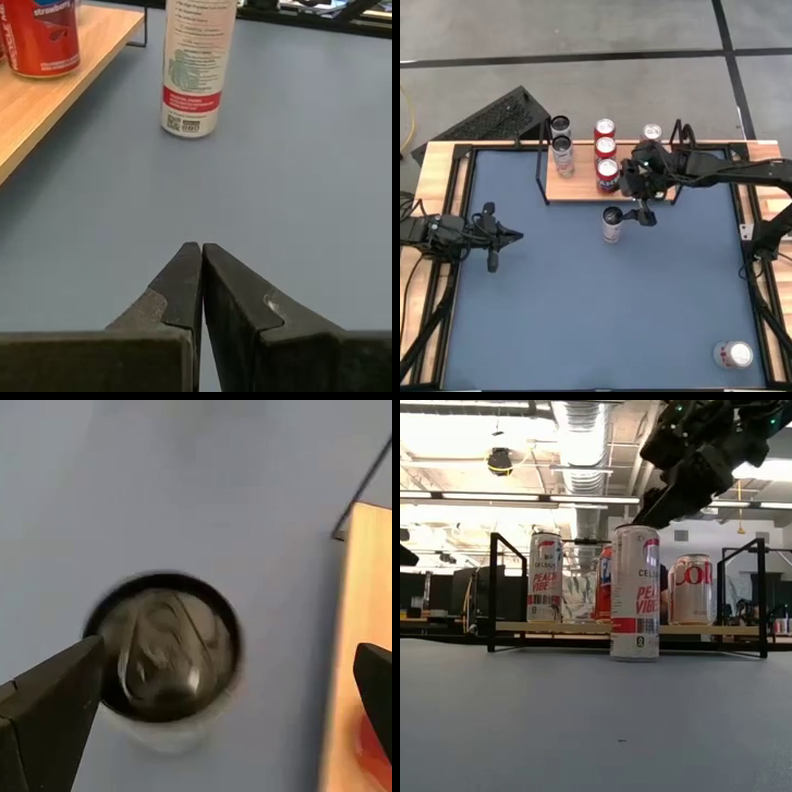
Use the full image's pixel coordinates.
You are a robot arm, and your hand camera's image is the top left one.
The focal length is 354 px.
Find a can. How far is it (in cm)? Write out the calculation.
Location: (193, 65)
Endpoints: (163, 66), (226, 69)
Size in pixels = √((226 − 163)² + (69 − 66)²) = 63 px
True size ≈ 5.4 cm
Depth = focal length × true size ÷ size in pixels = 354 × 5.4 ÷ 63 = 30.3 cm
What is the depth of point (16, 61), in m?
0.31
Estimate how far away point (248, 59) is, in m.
0.51
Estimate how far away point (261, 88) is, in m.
0.45
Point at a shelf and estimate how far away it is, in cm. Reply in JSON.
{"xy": [2, 120], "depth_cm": 27.0}
